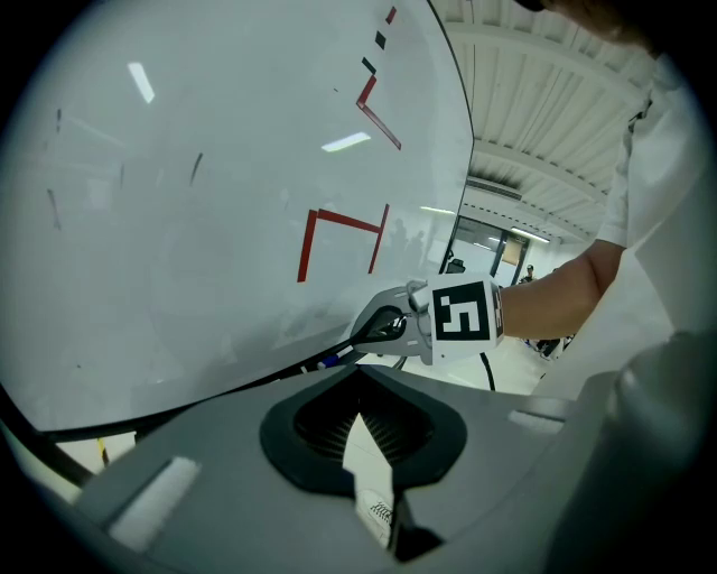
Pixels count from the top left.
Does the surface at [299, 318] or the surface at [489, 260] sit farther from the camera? surface at [489, 260]
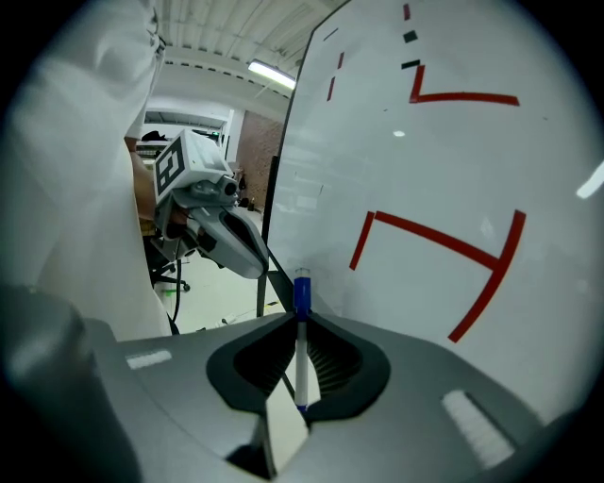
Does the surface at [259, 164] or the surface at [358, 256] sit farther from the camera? surface at [259, 164]
